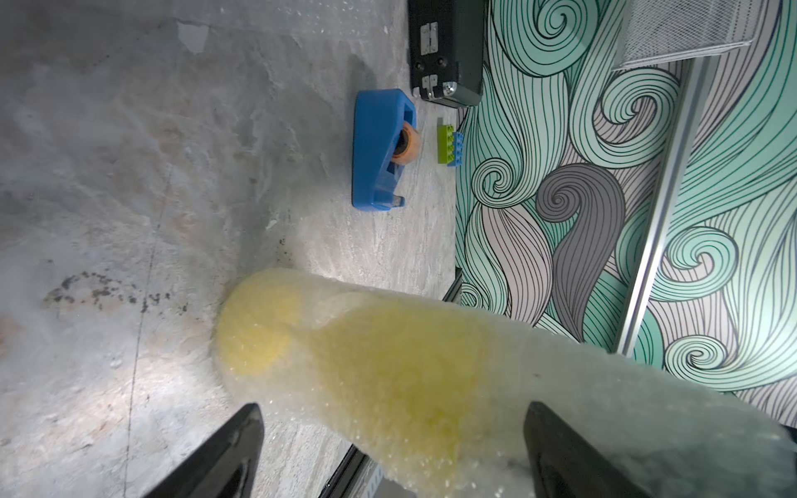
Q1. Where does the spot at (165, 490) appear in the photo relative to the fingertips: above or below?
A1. below

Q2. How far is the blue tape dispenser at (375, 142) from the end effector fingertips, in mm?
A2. 255

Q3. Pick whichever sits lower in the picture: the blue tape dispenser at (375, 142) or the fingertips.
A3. the fingertips

